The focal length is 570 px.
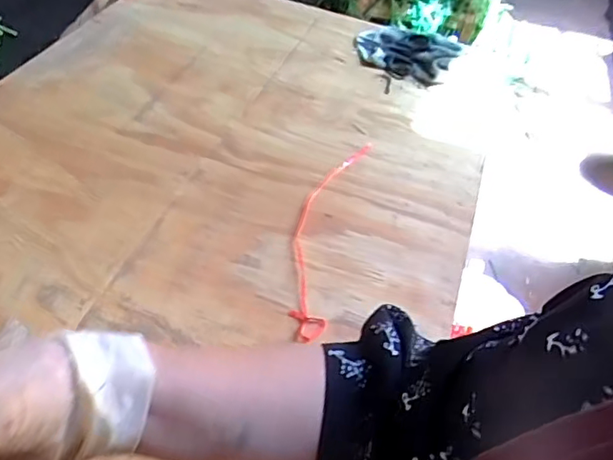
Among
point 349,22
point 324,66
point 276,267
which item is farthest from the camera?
point 349,22

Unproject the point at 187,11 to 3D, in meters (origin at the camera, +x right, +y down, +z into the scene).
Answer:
(-0.194, -0.357, 0.932)

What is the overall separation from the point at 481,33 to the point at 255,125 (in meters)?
2.019

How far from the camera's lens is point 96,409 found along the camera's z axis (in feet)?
0.816

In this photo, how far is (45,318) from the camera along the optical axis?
0.487 meters

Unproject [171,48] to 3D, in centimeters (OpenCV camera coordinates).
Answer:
(-19.9, -26.8, 84.4)

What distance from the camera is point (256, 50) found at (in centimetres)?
87.2

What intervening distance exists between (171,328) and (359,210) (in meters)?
0.253

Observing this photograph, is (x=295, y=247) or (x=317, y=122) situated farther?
(x=317, y=122)

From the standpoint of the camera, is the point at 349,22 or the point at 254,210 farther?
the point at 349,22

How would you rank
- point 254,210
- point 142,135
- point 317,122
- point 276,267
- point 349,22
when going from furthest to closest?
point 349,22 > point 317,122 > point 142,135 > point 254,210 > point 276,267

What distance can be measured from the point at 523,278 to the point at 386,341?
46.03 inches

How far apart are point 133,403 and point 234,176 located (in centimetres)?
41.6

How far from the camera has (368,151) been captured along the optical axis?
0.725 metres

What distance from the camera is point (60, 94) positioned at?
735 mm

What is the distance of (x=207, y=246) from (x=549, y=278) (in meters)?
1.095

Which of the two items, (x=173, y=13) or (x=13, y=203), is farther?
(x=173, y=13)

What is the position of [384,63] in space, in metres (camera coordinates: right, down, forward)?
(0.124, -0.263, 0.902)

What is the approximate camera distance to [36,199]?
0.589 metres

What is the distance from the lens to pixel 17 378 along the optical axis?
0.727 feet

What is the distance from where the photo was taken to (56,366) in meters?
0.240

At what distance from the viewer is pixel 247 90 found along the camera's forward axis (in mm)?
795

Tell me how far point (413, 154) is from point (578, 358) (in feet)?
1.739
